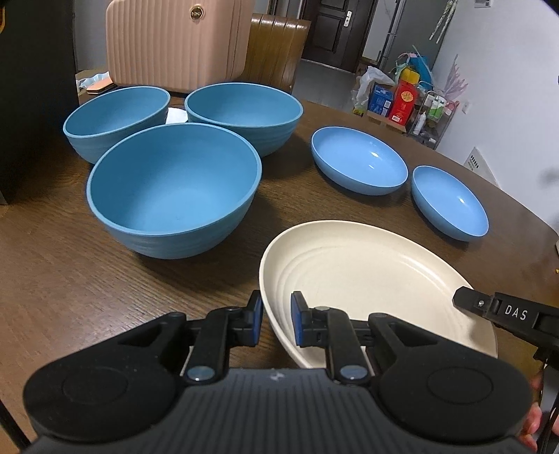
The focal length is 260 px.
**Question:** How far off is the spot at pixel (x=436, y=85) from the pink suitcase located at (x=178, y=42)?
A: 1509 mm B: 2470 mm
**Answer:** B

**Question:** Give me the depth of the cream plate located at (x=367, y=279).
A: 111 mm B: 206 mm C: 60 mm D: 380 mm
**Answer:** B

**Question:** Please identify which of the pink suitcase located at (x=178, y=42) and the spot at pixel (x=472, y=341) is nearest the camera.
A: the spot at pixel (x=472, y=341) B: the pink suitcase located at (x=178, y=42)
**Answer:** A

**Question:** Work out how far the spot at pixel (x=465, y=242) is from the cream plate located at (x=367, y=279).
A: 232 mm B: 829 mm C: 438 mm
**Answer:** A

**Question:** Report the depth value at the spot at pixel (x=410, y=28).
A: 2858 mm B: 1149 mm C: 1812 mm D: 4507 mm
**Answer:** C

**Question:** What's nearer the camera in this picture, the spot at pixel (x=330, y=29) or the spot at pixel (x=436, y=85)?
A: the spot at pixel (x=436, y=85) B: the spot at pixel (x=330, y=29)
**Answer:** A

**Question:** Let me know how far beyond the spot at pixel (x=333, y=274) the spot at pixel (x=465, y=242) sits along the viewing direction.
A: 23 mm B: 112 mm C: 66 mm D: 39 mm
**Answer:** B

